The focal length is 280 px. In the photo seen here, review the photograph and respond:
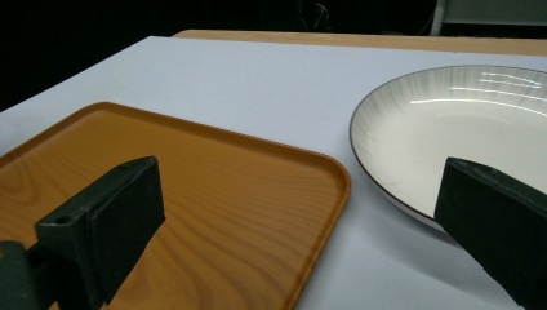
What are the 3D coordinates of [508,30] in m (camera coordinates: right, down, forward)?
(1.075, -0.566, 1.270)

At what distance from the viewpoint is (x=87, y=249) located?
0.193 ft

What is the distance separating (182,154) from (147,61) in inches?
12.38

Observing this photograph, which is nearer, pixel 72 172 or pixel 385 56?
pixel 72 172

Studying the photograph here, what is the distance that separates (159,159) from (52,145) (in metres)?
0.167

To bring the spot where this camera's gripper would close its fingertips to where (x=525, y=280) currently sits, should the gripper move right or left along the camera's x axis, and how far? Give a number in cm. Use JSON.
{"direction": "right", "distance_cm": 4.5}

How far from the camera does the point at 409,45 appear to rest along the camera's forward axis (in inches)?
15.59

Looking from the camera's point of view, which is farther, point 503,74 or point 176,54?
point 176,54

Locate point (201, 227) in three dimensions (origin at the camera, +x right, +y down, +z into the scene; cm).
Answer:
(-5.3, 5.4, 20.8)

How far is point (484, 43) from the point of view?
0.360 meters

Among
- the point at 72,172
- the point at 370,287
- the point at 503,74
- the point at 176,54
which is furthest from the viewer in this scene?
the point at 176,54

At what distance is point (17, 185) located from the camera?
11.50 inches

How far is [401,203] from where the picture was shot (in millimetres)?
161

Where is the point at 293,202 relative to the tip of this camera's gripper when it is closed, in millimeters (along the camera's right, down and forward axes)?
(6, 29, 97)

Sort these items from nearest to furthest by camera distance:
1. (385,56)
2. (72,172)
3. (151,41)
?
1. (72,172)
2. (385,56)
3. (151,41)

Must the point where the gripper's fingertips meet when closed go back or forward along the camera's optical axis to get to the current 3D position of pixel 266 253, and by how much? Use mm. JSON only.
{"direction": "forward", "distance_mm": 71}

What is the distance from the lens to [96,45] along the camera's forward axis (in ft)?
3.085

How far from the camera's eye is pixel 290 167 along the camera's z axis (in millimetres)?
237

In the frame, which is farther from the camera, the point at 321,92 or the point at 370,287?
the point at 321,92

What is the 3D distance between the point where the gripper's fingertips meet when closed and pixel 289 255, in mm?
88

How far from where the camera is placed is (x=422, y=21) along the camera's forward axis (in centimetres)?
147.8

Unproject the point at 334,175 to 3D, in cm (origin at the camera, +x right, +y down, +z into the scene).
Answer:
(4.8, 1.6, 21.7)

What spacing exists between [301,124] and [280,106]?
44mm

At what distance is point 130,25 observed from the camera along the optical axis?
3.449ft

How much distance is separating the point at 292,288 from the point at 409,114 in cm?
18.1

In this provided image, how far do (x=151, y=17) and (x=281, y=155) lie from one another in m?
1.153

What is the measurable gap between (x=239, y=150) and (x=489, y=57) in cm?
29.9
